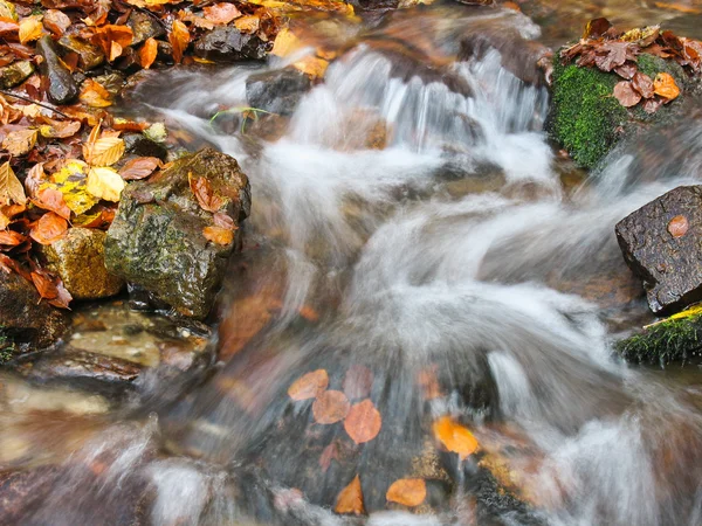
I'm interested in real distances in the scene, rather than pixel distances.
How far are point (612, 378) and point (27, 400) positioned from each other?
3321 millimetres

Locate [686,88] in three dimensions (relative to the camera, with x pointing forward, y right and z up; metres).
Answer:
(4.68, 2.83, 1.48)

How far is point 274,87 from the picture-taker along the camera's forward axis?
5430mm

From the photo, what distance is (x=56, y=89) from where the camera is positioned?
4.77 metres

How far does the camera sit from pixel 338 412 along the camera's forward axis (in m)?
3.08

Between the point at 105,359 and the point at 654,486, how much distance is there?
302 cm

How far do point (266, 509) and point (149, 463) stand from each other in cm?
66

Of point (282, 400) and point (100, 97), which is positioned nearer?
point (282, 400)

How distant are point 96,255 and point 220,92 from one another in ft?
8.73

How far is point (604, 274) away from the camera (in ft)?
12.5

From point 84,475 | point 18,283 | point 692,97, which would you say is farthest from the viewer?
point 692,97

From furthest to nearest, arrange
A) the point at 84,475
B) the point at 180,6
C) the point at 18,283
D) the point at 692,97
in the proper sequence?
the point at 180,6 > the point at 692,97 > the point at 18,283 > the point at 84,475

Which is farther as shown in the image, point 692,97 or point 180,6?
point 180,6

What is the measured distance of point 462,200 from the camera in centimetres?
483

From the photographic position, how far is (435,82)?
17.9ft

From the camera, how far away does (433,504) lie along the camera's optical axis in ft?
8.80

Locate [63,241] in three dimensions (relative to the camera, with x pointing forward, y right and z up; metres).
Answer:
(3.44, -1.78, 0.13)

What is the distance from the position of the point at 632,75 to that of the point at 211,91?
12.8 ft

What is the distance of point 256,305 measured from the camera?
3.72 meters

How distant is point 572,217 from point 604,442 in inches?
82.2

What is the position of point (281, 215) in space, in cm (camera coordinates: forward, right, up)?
(445, -56, 38)

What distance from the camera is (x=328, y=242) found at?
4.34m

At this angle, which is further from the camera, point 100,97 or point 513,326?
point 100,97
